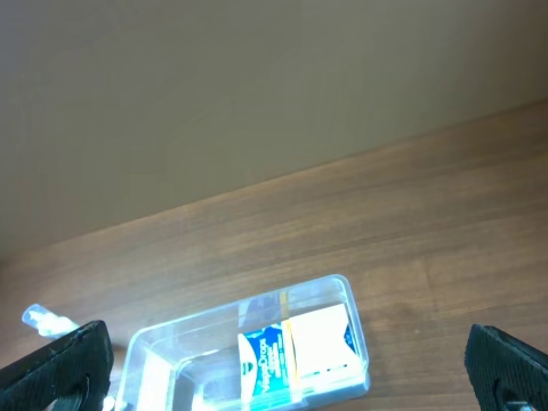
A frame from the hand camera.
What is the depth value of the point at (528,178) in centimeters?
57.6 centimeters
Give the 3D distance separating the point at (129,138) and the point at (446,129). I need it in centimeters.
63.1 centimeters
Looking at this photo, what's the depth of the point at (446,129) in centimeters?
72.3 centimeters
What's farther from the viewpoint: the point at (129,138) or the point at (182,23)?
the point at (129,138)
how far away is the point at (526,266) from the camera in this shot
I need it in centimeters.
48.4 centimeters
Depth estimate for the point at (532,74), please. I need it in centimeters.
64.1 centimeters
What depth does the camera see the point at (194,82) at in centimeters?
65.9 centimeters
